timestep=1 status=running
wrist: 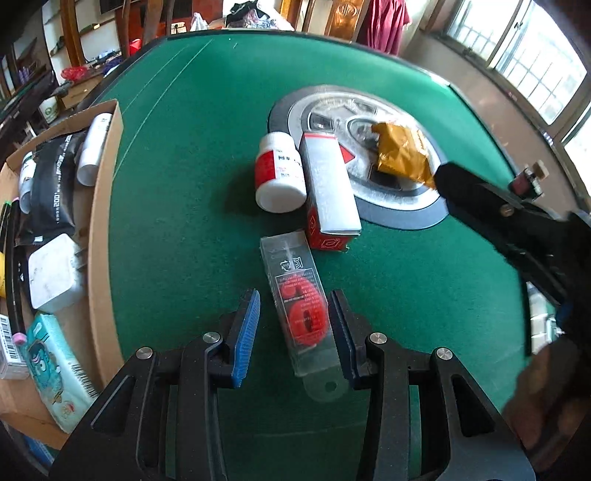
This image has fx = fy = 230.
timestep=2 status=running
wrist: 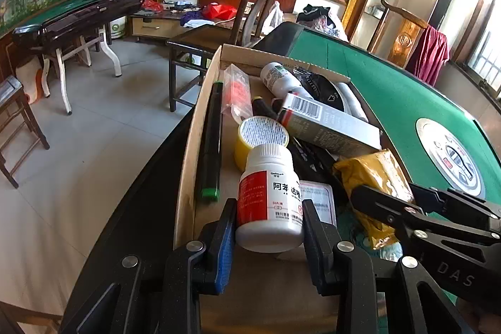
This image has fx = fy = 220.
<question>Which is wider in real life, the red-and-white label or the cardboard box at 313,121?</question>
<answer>The cardboard box</answer>
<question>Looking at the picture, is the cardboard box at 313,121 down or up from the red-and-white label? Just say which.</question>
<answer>Up</answer>
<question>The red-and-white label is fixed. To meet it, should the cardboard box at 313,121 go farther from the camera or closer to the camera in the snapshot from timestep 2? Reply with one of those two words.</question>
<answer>Closer</answer>
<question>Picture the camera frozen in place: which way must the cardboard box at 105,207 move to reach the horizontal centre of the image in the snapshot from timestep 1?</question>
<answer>Right</answer>
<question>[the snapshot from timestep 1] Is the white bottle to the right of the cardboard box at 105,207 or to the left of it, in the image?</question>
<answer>Right</answer>
